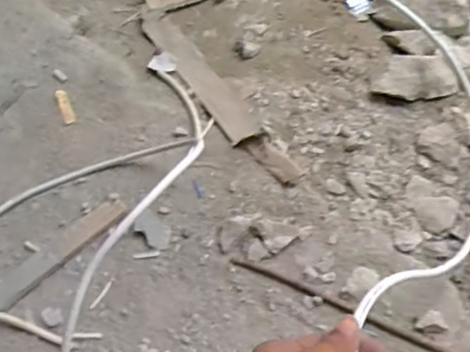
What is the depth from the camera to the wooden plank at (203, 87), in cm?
78.2
